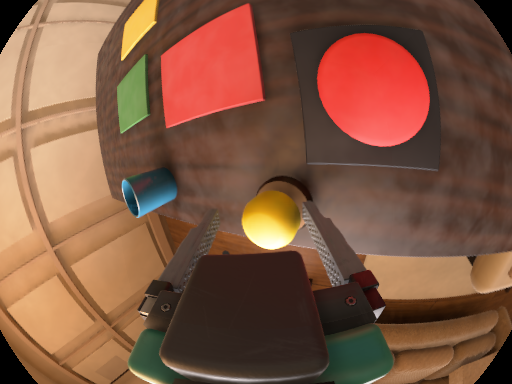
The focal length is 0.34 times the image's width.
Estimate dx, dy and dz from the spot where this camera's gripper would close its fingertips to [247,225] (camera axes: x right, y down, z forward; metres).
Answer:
(-0.012, 0.011, -0.005)

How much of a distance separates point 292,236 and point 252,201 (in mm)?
49

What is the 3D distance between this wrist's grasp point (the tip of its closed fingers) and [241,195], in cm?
7.1

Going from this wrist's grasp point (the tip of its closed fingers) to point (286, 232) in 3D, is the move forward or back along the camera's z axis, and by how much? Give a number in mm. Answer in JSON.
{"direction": "back", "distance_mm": 19}

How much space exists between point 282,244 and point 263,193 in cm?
5.2

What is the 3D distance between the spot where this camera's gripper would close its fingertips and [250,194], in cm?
6.1

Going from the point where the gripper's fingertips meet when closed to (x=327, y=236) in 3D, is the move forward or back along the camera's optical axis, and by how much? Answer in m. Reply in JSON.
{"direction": "back", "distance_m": 0.064}

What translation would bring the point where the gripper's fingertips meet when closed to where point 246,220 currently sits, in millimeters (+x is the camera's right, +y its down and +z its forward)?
(-13, 6, -5)

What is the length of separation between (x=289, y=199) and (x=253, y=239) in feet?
0.170

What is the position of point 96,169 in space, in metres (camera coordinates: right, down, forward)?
(-1.503, -0.212, 1.157)

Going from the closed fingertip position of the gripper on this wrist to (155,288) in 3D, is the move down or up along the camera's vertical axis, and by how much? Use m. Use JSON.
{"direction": "down", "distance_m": 0.027}

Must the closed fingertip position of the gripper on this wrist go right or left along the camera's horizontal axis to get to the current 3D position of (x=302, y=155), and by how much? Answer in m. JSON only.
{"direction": "right", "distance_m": 0.044}

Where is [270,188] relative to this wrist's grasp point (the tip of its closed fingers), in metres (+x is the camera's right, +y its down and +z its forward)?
(0.012, -0.024, 0.026)

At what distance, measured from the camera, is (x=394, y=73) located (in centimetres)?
8.2

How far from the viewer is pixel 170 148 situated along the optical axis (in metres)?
0.273

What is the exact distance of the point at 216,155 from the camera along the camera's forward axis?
22.9cm

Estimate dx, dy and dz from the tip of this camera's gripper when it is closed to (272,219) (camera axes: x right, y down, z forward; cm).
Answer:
(1.0, 0.3, -2.0)

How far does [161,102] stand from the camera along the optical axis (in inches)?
9.84

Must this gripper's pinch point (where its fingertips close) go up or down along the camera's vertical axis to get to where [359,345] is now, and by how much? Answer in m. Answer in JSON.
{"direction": "down", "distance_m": 0.023}

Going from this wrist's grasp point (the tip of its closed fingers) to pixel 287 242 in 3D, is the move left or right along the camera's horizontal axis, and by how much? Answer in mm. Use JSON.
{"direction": "right", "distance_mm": 25}
